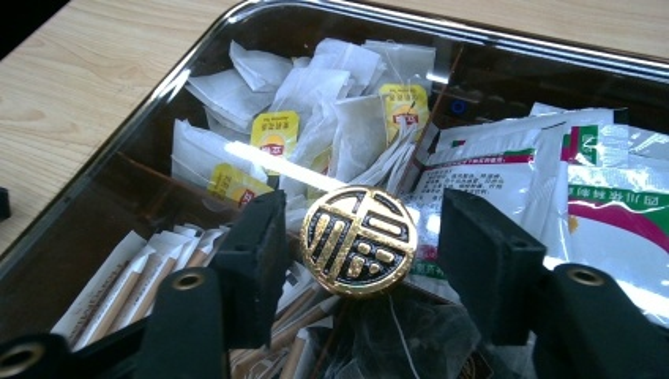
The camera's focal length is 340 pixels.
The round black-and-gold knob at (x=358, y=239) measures 2.8 cm across.
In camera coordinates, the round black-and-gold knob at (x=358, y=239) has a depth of 8.5 cm.
